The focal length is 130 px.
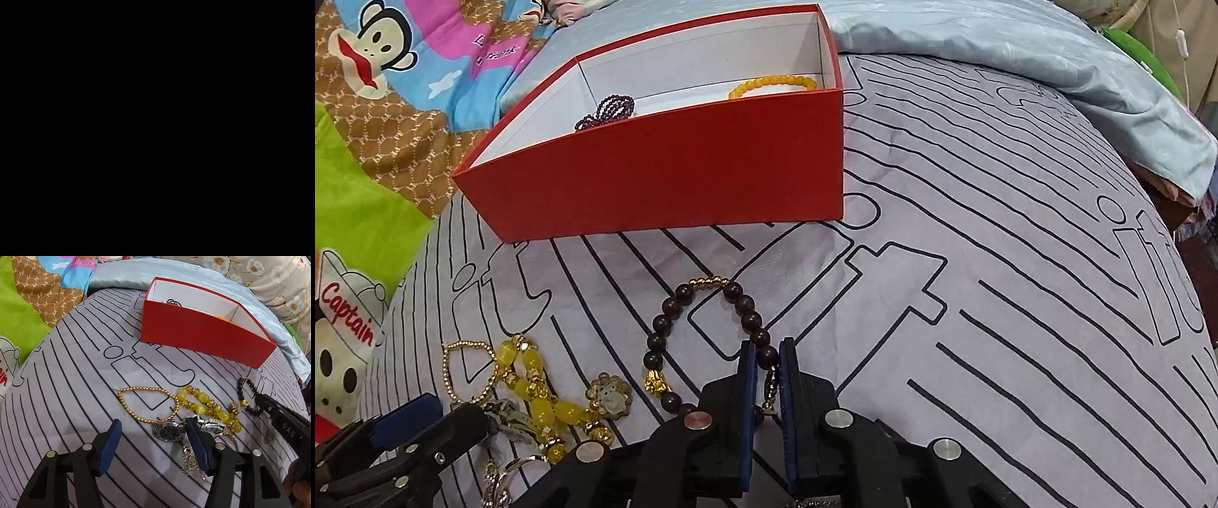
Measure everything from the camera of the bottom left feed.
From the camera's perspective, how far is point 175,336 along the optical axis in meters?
0.17

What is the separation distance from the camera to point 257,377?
0.19 metres

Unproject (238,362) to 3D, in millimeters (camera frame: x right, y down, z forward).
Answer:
(144, -35, 198)

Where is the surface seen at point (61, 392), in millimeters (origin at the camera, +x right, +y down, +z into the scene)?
(-106, 12, 123)

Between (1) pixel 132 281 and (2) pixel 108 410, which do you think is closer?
(2) pixel 108 410

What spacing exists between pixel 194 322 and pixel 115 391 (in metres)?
0.12

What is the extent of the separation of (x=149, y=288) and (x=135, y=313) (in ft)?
0.22

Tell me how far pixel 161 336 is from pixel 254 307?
0.64 m

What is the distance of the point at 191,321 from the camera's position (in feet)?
0.49

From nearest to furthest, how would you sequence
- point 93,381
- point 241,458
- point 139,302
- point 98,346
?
point 241,458 → point 93,381 → point 98,346 → point 139,302

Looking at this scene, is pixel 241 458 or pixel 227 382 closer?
pixel 241 458

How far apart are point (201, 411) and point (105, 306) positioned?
267 mm

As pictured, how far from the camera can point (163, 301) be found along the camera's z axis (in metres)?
0.28

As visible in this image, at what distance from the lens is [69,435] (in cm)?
10.3

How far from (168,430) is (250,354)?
7.21 inches

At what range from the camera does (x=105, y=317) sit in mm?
211

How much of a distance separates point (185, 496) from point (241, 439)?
3.74 inches

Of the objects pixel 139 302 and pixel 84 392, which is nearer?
pixel 84 392

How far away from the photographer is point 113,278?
0.28m

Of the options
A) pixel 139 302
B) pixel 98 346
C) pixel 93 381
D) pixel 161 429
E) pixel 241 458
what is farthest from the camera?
pixel 139 302

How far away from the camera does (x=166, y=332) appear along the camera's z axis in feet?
0.56

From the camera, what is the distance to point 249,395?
0.17 meters

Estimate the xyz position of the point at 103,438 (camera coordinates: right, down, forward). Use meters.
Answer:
(-0.037, 0.039, 0.083)
